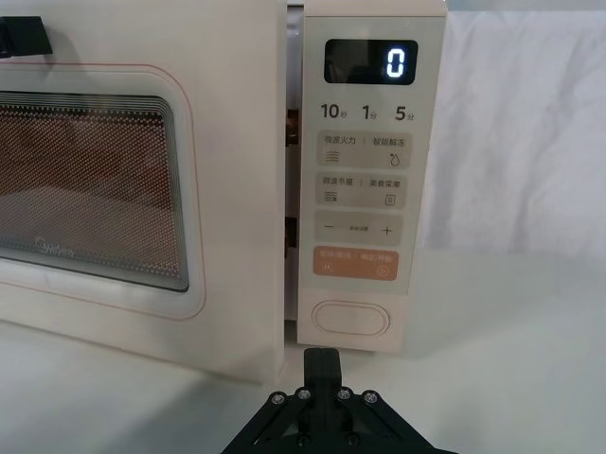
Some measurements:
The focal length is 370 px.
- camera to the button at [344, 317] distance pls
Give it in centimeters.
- around 28 cm
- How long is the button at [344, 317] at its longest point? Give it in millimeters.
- around 57 mm
